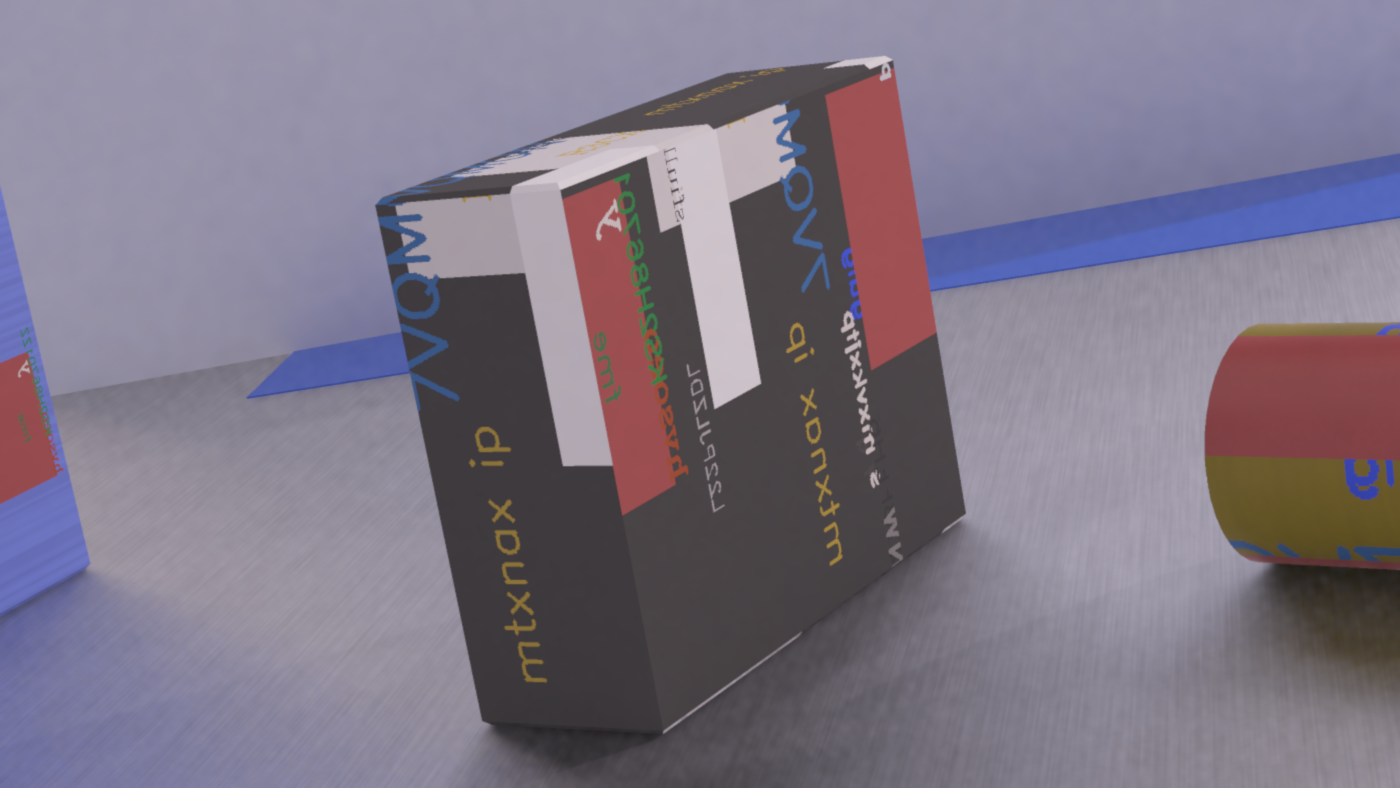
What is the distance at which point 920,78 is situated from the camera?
645mm

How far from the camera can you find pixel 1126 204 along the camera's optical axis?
65.0 centimetres

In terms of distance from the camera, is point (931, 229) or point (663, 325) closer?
point (663, 325)

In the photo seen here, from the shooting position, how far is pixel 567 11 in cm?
64.0

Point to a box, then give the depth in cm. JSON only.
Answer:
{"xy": [674, 388], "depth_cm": 35.0}

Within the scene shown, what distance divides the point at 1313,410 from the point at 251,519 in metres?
0.224

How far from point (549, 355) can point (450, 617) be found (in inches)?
3.48

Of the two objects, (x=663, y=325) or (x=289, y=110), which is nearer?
(x=663, y=325)

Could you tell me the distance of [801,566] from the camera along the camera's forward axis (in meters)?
0.376

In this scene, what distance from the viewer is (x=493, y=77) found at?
0.643m

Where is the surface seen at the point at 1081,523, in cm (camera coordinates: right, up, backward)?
(5.8, -2.0, -40.5)

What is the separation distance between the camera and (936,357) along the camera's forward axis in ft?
1.347

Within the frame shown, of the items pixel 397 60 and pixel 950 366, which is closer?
pixel 950 366

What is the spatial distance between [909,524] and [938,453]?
0.56 inches

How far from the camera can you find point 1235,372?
0.357 metres

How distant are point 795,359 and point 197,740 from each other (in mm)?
100

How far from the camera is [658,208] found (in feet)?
1.143

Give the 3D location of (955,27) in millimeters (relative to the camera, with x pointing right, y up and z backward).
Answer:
(61, 88, -643)
